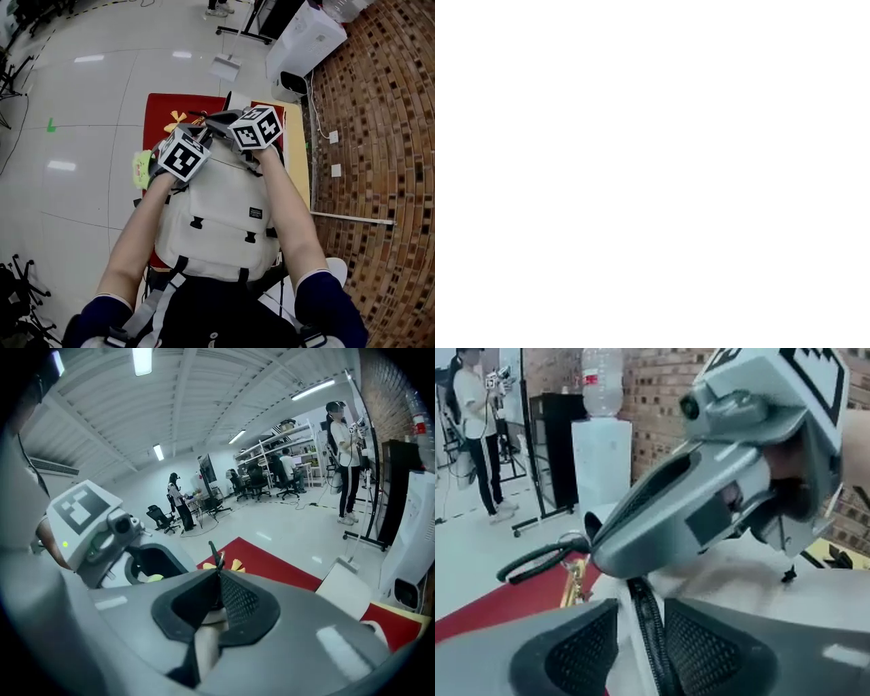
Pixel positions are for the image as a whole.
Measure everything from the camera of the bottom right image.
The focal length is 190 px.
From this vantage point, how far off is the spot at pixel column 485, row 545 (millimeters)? ~1174 mm
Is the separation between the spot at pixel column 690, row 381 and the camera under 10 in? Nope
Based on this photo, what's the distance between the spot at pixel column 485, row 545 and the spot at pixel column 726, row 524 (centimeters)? ~175.3 cm
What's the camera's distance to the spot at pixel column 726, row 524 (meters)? ~0.105 m
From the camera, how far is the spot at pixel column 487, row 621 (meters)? ~0.156 m
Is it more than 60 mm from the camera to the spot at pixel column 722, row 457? Yep
